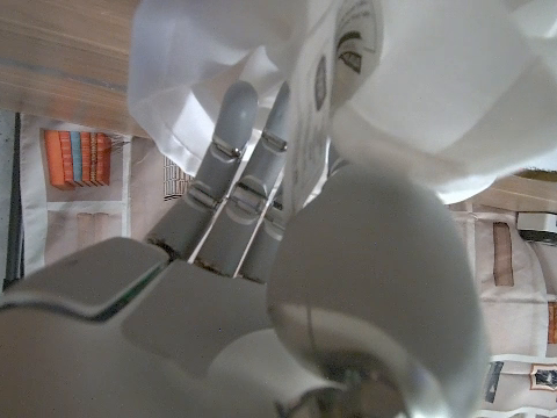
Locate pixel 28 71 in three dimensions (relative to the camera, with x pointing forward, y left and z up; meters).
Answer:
(0.306, 0.287, 0.146)

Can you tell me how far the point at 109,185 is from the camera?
1.889 ft

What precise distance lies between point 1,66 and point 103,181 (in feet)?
0.969

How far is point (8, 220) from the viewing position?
54.9 centimetres

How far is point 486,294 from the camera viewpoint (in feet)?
2.250

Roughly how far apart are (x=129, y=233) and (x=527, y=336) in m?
1.077

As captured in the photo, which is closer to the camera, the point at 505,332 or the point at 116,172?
the point at 116,172

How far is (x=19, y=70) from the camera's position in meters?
0.306

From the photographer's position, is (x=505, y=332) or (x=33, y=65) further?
(x=505, y=332)

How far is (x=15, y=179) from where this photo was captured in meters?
0.548

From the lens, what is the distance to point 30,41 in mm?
239

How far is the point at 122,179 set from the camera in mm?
579

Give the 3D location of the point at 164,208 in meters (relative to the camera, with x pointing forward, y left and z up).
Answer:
(0.589, 0.259, 0.000)

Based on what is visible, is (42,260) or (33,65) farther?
(42,260)

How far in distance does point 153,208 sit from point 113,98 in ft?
0.912

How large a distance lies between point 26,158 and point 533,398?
4.533ft

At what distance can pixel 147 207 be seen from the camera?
0.586 meters

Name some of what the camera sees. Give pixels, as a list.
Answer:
- cloth (417, 80)
